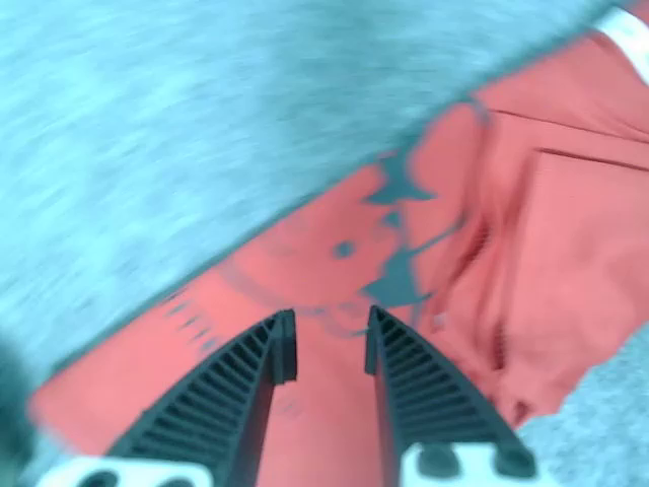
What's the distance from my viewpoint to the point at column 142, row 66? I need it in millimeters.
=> about 184mm
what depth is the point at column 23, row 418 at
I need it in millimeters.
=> about 227mm
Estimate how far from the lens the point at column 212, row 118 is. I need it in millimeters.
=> about 187mm
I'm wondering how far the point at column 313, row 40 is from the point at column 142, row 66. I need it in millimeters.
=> about 69mm
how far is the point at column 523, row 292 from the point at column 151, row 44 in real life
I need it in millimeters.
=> about 184mm
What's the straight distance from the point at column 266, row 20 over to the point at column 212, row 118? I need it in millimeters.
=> about 43mm
